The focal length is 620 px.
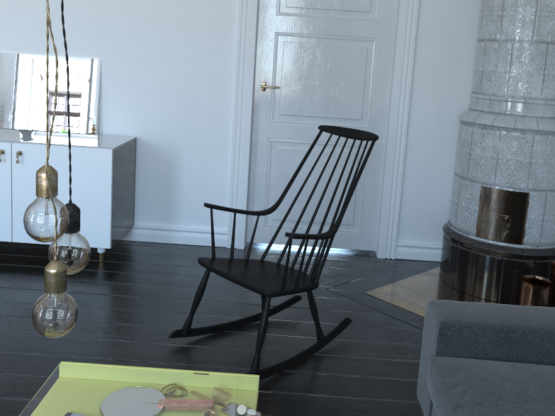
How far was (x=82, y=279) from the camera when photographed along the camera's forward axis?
12.0 feet

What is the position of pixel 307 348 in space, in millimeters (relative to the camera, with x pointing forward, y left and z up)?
(2907, -136, -634)

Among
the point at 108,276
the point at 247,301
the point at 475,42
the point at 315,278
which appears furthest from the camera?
the point at 475,42

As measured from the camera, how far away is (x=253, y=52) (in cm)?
404

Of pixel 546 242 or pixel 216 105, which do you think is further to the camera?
pixel 216 105

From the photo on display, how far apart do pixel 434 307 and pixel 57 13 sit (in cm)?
314

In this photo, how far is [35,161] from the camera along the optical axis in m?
3.73

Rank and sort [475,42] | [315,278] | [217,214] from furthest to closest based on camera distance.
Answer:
[217,214]
[475,42]
[315,278]

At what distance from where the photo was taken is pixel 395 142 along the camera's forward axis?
13.6 feet

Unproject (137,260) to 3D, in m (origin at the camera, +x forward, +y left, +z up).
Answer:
(4.02, 0.89, -0.33)

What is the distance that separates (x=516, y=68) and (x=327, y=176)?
144 cm

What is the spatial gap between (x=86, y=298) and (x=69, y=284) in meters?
0.22

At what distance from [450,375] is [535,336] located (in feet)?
1.18

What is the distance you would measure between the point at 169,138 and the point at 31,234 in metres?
3.22

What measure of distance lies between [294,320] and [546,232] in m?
1.56

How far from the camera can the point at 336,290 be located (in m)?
3.73

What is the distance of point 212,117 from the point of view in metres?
4.18

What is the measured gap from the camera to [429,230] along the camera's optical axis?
14.2 feet

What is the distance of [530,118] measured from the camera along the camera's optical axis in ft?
11.4

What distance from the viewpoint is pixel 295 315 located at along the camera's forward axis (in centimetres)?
336

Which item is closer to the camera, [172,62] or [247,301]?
[247,301]

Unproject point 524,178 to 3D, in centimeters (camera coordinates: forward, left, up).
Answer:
(351, -140, 16)

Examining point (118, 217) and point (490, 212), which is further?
point (118, 217)
